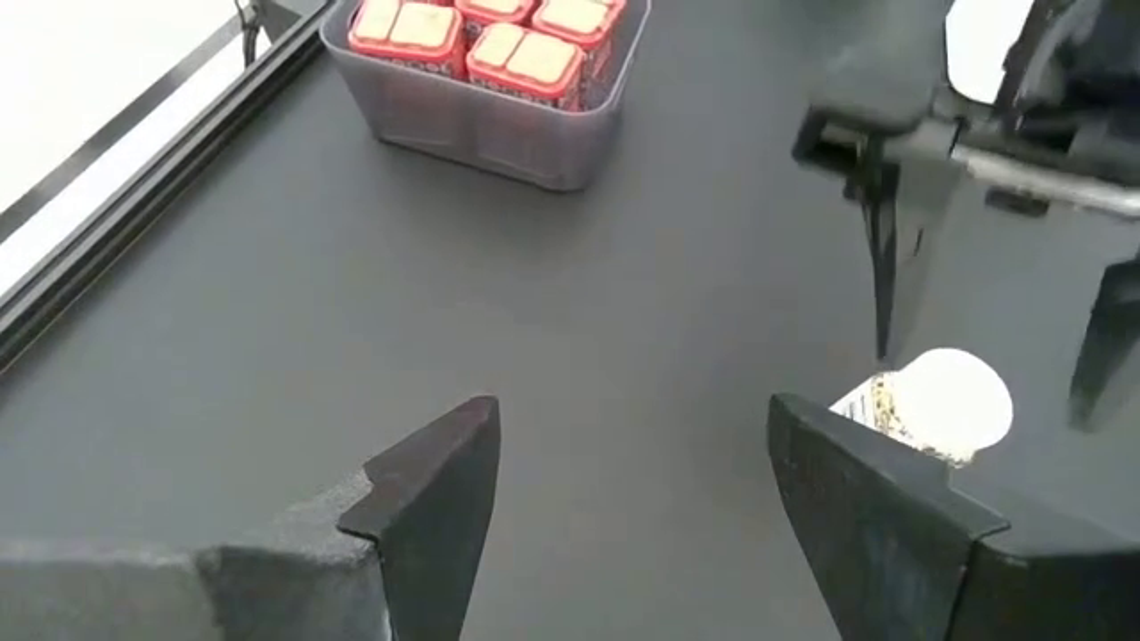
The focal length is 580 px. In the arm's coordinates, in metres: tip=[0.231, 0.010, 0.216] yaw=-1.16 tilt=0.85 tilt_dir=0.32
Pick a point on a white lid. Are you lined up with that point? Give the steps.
White lid: pixel (952, 392)
Spot straight below the gripper: (553, 565)
Offset right in the image ≈ 0.166 m
Offset up in the image ≈ 0.059 m
Image right, in the arm's axes = (cos(yaw), sin(yaw)) = (cos(-1.16), sin(-1.16)) = (0.399, -0.917)
Image up, in the arm's axes = (-sin(yaw), cos(yaw)) = (0.917, 0.399)
Move = offset right · image right + offset up · image up = 0.166 · (0.399, -0.917) + 0.059 · (0.917, 0.399) = (0.120, -0.129) m
Goal = tip + move = (0.231, 0.010) + (0.120, -0.129) = (0.351, -0.119) m
Distance to move = √(0.120² + (-0.129)²) = 0.176 m
Lined up (within 0.02 m)? 0.176 ≥ 0.02, so no
